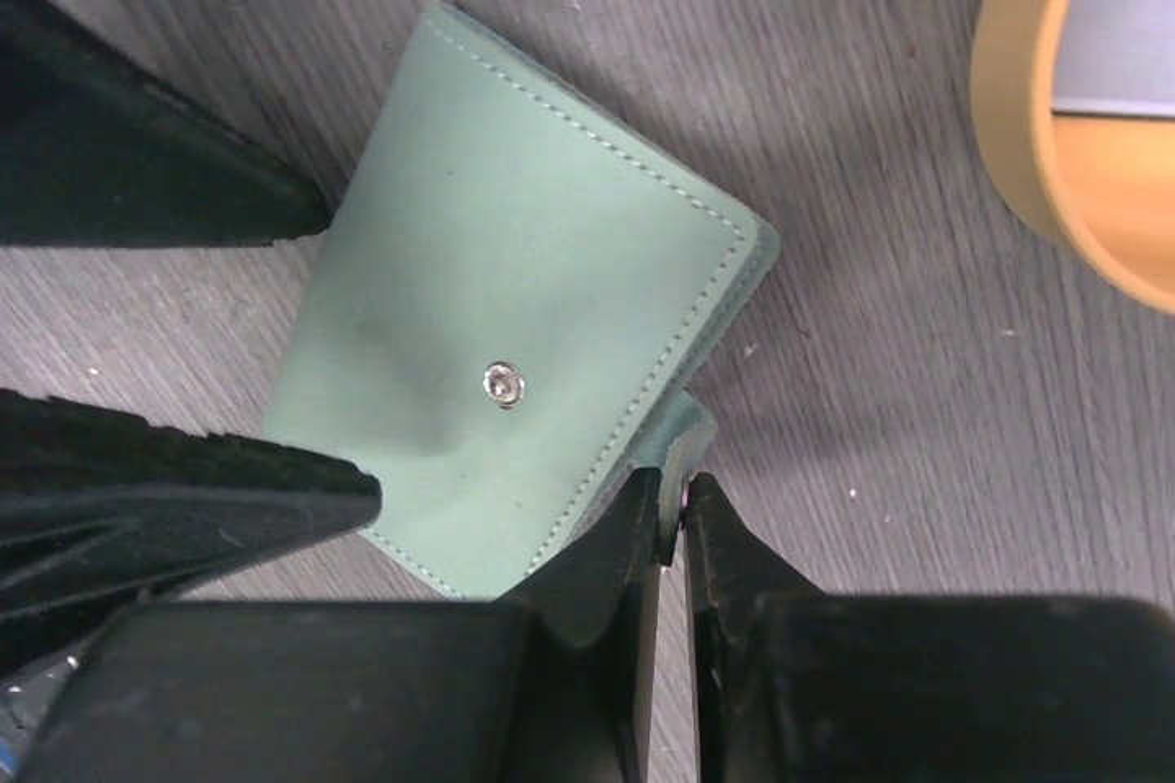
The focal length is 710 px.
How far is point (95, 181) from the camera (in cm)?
12.3
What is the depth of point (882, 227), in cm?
14.3
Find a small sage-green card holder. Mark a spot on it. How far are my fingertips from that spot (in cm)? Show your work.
Where the fingertips would meet: at (669, 486), depth ≈ 14.9 cm
Small sage-green card holder: at (536, 252), depth ≈ 12.6 cm
Ahead = object depth - fingertip depth = 12.6 - 14.9 = -2.3 cm
Right of the fingertips ≈ -2.3 cm
Down from the fingertips ≈ -4.4 cm
Total distance = sqrt(ahead^2 + right^2 + down^2) = sqrt((-2.3)^2 + (-2.3)^2 + (-4.4)^2) = 5.5 cm
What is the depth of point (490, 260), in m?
0.128
